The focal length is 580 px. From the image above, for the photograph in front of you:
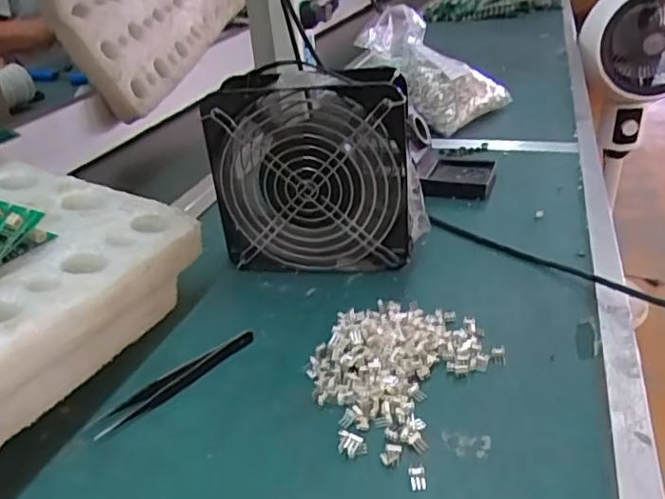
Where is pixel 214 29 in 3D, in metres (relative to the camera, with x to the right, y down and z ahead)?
(-0.204, -0.380, 1.008)

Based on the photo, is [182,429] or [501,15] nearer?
[182,429]

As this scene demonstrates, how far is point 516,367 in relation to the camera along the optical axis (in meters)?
0.367

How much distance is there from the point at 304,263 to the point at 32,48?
1.260 metres

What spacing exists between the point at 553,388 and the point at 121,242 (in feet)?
0.956

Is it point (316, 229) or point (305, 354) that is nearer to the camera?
point (305, 354)

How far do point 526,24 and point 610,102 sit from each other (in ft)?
1.311

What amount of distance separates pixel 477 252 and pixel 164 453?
0.289m

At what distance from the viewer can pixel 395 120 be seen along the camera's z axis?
0.412 m

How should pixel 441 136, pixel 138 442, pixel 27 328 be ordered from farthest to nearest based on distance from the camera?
pixel 441 136 → pixel 138 442 → pixel 27 328

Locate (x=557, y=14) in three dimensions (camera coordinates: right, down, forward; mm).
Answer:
(602, -626, 1560)

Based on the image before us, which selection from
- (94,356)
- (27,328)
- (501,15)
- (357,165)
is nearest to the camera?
(27,328)

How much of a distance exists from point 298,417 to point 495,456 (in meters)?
0.111

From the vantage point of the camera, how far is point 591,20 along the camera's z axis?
127.4 centimetres

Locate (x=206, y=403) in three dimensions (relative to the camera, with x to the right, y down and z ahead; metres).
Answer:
(-0.076, 0.093, 0.354)

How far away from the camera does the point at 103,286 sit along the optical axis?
0.346 metres

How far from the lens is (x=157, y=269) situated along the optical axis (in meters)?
0.388

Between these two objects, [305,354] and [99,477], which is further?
[305,354]

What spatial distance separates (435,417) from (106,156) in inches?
23.29

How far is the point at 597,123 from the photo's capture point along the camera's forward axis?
141.0cm

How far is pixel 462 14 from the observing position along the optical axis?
1.623m

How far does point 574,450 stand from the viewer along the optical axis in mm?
307

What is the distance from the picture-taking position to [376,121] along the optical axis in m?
0.409
